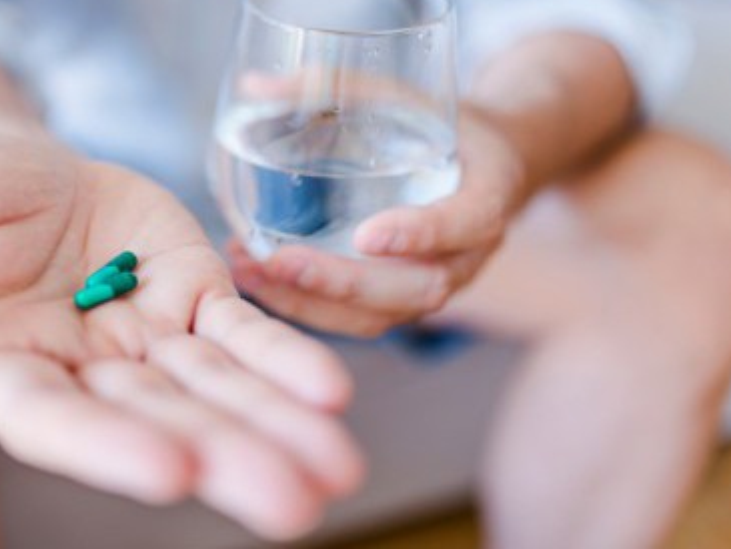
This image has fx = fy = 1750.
### Is the point at (585, 263) nearer the camera than the pair of green capsules is? Answer yes or no.
No.

### Find the distance between the clear glass of water seen at (335, 107) and the camera.
584 mm.

### dist the clear glass of water seen at (335, 107) to the pair of green capsules seen at (109, 281)?
115 mm.

### Tell me how far into the scene the point at (179, 143) sits, measured from the camera.
772 mm.

### If you measured straight from the point at (585, 263) to the point at (179, 143) with a ruler, what would you get?
182 mm.

